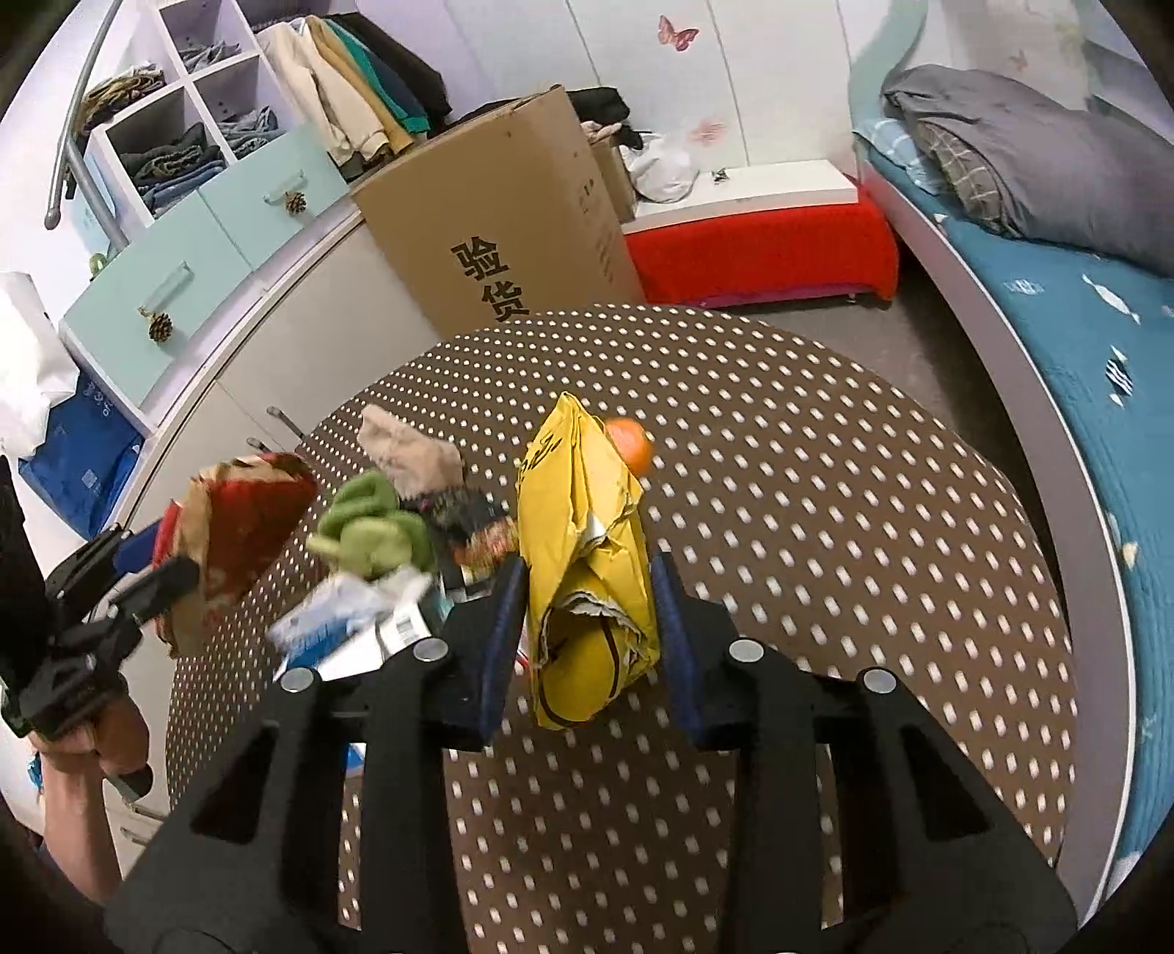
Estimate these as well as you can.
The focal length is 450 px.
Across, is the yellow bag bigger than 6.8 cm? no
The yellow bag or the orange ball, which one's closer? the yellow bag
